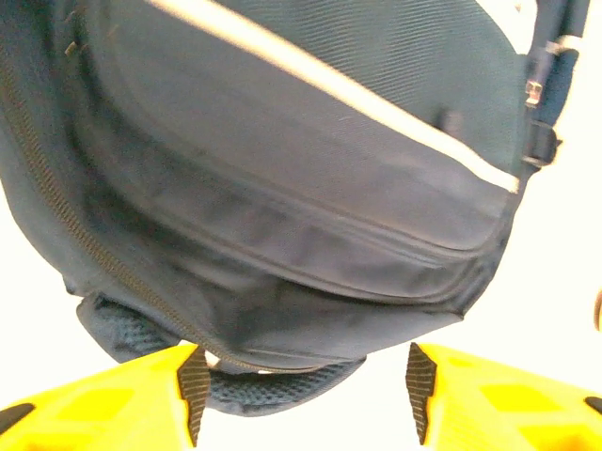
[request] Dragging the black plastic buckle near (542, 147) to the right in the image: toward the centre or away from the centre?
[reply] away from the centre
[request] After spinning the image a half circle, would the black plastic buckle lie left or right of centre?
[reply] left
